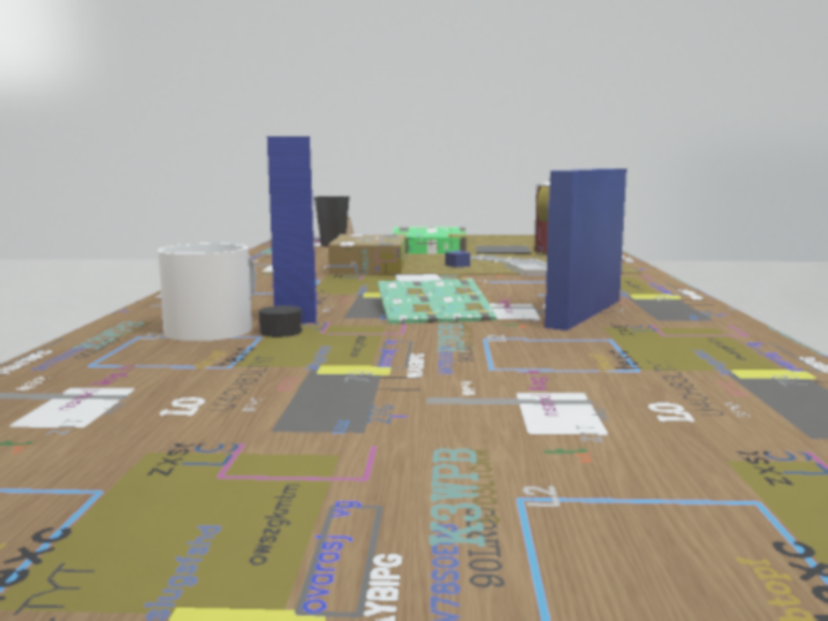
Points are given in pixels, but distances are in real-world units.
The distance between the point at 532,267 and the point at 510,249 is 23 cm.
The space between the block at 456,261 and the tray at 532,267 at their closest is 6 cm.
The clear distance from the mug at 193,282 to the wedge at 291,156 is 2 cm.
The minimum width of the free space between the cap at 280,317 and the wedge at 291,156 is 2 cm.
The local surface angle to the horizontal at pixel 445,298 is 8°.
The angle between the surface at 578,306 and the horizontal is 90°.
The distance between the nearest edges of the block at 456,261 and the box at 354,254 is 7 cm.
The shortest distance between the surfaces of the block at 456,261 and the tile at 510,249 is 14 cm.
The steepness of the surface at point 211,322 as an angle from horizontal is 90°.
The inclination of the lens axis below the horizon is 12°.
